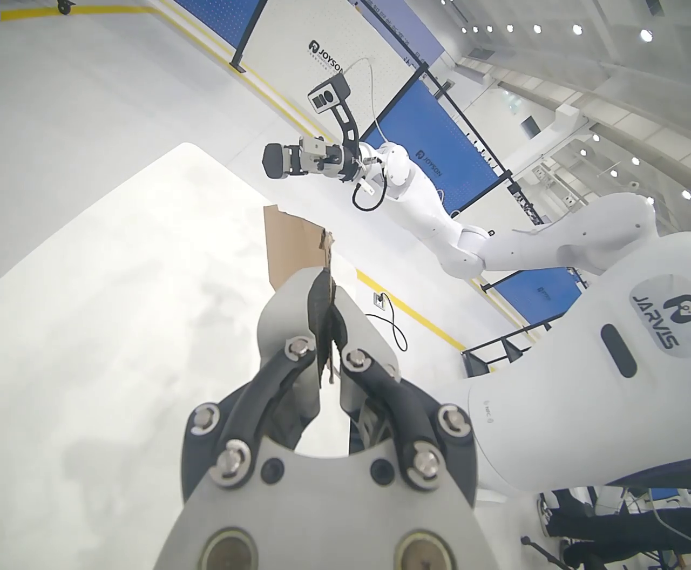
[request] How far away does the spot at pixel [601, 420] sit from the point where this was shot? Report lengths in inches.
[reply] 11.1 inches.
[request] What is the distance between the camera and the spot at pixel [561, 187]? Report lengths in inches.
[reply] Estimated at 167.7 inches.
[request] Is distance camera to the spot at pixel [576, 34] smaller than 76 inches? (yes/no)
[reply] no
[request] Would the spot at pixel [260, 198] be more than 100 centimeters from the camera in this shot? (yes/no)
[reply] no
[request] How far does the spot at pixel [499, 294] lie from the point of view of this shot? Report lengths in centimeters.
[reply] Somewhere near 398.6 centimeters.
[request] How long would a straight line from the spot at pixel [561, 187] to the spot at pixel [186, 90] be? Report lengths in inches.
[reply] The distance is about 222.7 inches.
